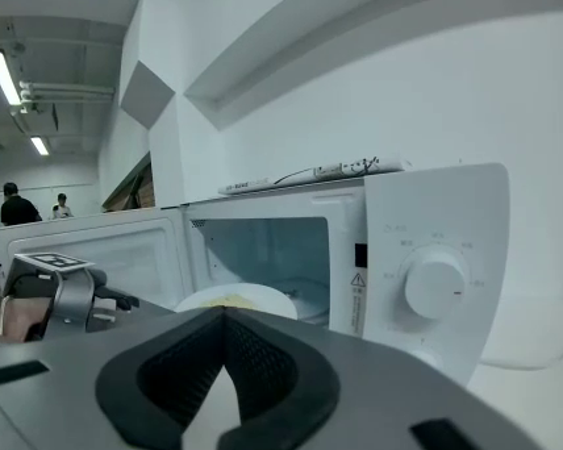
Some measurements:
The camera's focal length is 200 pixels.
If you measured straight from the spot at (90, 99) to the spot at (380, 146) with a ruler, what would you get, in millimetres? Return JSON. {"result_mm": 3523}
depth check: the spot at (71, 54) beyond the spot at (45, 191)? Return JSON. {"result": false}
How far off is the spot at (90, 99) from whoever took this picture, in millimetres? Return JSON. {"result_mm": 1675}
Given 600mm, is the spot at (380, 146) nearer the camera than that? Return JSON. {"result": true}
Checking: how far is the spot at (357, 263) from my camera right now, in millimetres? Return JSON. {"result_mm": 189}
What distance separates the spot at (337, 83) from the camera, in millimetres? Return JSON. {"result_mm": 470}
How far is the spot at (349, 313) from where the picture was taken, in millimetres? Return JSON. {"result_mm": 200}
